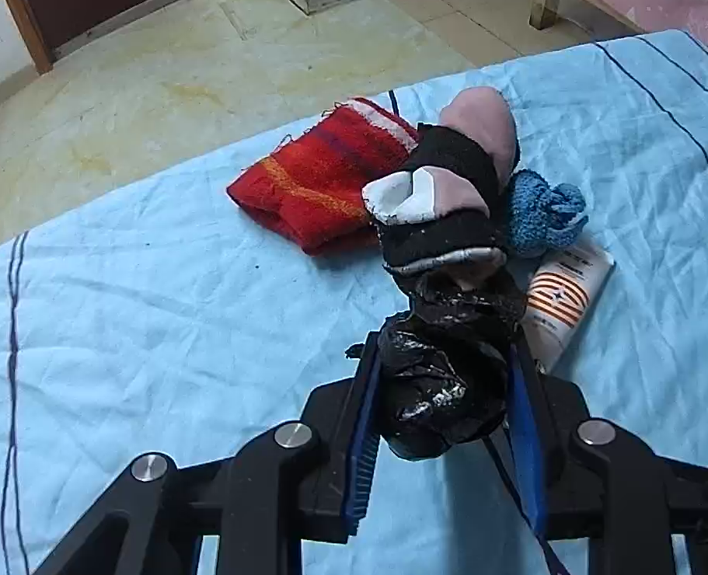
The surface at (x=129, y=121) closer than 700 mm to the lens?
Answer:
no
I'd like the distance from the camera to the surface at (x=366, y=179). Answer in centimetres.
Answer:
around 18.9 cm
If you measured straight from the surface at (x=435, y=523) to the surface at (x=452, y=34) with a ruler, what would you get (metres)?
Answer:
around 1.688 m
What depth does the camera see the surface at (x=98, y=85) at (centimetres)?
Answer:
around 159.5 cm
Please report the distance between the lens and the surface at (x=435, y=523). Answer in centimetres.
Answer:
around 14.2 cm
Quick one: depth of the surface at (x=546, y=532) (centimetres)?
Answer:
around 6.7 cm
